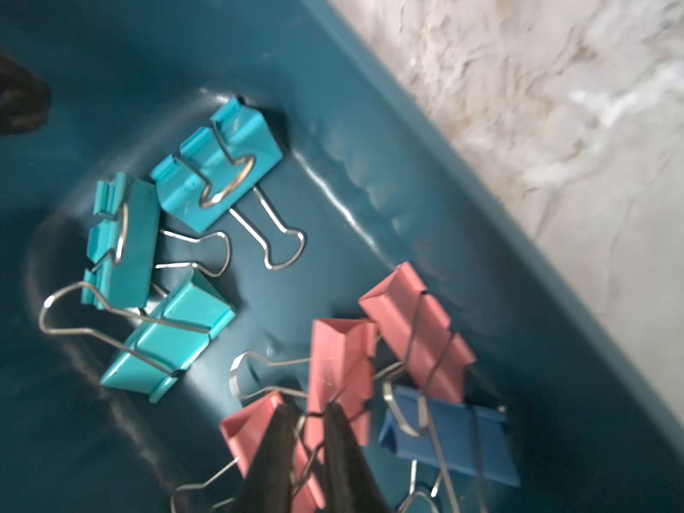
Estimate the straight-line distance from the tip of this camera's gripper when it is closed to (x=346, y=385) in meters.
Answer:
0.021

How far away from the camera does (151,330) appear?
10.6 centimetres

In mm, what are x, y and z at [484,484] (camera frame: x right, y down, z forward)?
(63, 96, 139)

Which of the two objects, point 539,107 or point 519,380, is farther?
point 539,107

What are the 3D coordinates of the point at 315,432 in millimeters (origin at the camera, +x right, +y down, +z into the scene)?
(-11, 65, 114)

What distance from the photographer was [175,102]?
11.4 centimetres

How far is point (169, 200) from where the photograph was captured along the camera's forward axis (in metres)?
0.106

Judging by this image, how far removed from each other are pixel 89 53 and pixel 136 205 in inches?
2.01

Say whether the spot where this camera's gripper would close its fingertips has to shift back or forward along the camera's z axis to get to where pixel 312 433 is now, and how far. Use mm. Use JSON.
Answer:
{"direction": "forward", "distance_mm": 20}

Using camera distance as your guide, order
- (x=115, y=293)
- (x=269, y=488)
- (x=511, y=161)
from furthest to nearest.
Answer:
(x=511, y=161) > (x=115, y=293) > (x=269, y=488)

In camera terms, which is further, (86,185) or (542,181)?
(542,181)

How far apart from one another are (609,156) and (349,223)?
0.444 ft

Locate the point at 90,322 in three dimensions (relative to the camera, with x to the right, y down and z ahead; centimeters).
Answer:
(-11.5, 2.8, 11.9)

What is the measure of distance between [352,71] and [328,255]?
0.075m

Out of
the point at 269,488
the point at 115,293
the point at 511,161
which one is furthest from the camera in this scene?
the point at 511,161

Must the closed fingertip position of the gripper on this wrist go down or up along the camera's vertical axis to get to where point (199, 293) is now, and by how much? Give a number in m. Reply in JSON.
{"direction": "up", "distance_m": 0.036}

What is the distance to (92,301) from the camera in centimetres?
11.1

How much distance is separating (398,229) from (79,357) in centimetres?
14.9

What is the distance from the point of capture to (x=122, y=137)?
108mm

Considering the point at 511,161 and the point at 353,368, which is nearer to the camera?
the point at 353,368

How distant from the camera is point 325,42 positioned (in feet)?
0.249

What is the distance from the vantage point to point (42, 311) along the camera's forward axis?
11.1cm

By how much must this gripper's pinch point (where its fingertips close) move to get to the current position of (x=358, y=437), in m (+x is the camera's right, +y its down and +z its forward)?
(0.017, 0.020, 0.027)

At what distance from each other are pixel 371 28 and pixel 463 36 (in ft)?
0.153

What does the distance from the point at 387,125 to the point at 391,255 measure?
63 millimetres

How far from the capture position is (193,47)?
0.318 ft

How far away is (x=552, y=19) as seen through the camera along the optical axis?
15.8 centimetres
